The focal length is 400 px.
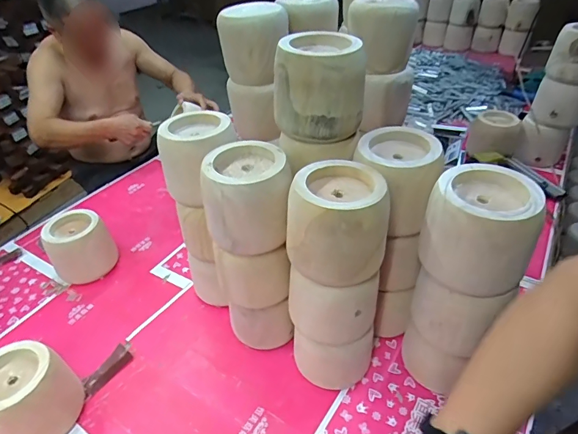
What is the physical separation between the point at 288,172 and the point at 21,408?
520 mm

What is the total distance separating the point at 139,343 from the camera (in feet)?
2.631

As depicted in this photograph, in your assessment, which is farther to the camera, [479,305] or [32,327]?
[32,327]

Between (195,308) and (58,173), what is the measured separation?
186.5 centimetres

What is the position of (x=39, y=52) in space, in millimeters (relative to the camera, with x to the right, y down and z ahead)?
(-762, -501, 1225)

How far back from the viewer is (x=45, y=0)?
1.106 metres

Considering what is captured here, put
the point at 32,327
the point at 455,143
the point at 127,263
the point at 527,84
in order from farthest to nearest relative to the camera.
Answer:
the point at 527,84 → the point at 455,143 → the point at 127,263 → the point at 32,327

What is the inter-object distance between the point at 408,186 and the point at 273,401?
430 millimetres

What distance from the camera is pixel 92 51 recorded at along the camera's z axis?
124.1 cm

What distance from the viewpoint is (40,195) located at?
2282 mm

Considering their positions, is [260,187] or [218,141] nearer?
[260,187]

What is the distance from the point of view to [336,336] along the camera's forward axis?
60.4 centimetres

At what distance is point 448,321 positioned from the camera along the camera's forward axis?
557 millimetres

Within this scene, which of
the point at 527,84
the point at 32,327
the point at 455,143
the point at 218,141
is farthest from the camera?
the point at 527,84

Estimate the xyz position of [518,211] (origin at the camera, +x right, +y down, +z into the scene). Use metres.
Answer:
(0.262, -0.006, 0.459)

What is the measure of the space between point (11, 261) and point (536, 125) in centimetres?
148.1

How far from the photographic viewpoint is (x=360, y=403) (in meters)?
0.691

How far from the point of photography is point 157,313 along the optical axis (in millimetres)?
863

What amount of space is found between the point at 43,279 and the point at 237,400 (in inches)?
23.14

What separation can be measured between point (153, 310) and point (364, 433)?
1.618 feet

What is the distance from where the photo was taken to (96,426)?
2.221 feet

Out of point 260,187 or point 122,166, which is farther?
point 122,166

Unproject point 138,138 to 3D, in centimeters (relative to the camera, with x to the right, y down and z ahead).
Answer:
(-46.4, -24.2, 123.6)
